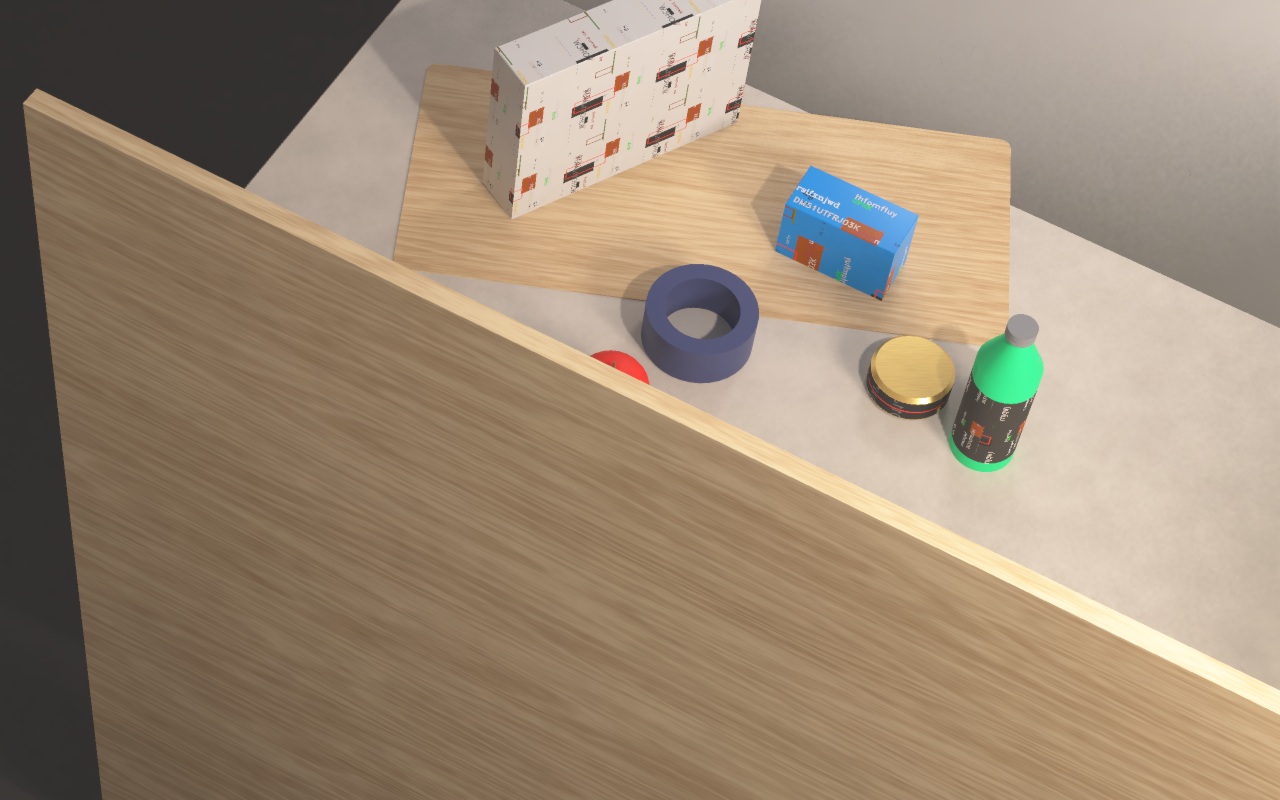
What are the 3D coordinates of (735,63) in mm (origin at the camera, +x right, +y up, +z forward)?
(99, 349, 2908)

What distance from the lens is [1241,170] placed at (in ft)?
10.542

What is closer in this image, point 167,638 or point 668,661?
point 668,661

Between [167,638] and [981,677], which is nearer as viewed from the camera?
[981,677]

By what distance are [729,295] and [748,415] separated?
0.126m

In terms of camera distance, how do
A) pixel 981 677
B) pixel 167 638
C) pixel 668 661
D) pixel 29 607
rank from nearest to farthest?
1. pixel 981 677
2. pixel 668 661
3. pixel 167 638
4. pixel 29 607

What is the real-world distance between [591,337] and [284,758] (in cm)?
60.9

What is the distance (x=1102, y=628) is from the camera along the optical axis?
2164 millimetres

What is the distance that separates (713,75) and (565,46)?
0.679ft

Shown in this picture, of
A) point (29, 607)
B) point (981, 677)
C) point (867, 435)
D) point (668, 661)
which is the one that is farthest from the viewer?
point (29, 607)

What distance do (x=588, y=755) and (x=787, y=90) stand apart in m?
1.087

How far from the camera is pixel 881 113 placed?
3431 mm

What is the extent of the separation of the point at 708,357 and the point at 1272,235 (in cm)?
85.2

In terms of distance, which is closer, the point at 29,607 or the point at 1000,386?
the point at 1000,386

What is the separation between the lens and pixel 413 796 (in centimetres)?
295.8

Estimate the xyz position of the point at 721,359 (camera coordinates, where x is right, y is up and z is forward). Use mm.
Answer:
(80, 40, 2764)

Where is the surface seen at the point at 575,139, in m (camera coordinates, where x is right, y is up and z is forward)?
(-0.065, 0.264, 2.843)

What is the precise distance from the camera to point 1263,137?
10.371 feet

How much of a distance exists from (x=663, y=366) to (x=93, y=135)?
678mm

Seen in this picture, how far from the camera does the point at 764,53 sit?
3.454 meters

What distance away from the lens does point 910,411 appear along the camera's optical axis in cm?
277.6

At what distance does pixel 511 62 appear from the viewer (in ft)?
8.983

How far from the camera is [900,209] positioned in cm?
284.6
